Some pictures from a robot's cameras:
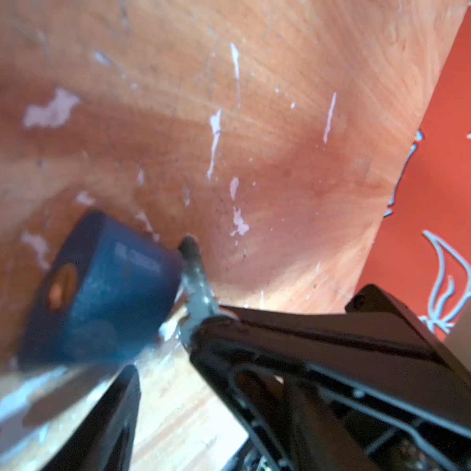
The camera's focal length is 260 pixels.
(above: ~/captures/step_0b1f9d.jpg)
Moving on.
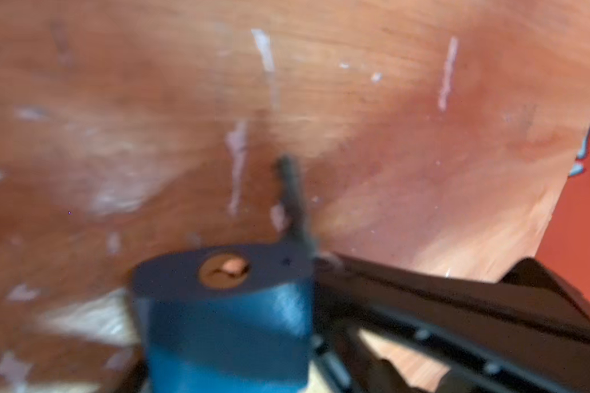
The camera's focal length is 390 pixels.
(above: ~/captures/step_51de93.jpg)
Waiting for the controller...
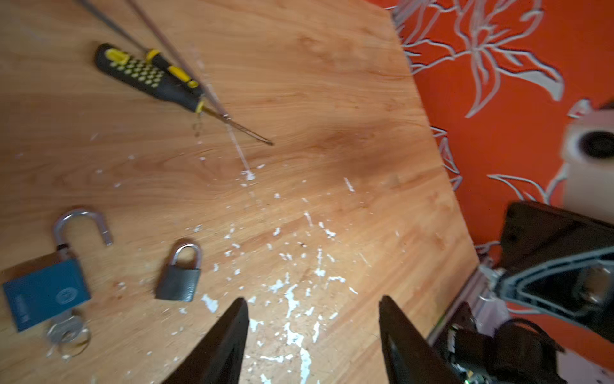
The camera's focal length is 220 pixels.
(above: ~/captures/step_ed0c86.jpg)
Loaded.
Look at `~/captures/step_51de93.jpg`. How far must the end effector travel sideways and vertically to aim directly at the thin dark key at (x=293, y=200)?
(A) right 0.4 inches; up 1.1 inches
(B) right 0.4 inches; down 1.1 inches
A
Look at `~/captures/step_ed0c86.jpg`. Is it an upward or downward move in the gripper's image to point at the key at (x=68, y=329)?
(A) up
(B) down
B
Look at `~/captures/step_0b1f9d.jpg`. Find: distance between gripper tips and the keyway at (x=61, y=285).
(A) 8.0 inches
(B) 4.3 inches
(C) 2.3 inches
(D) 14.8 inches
C
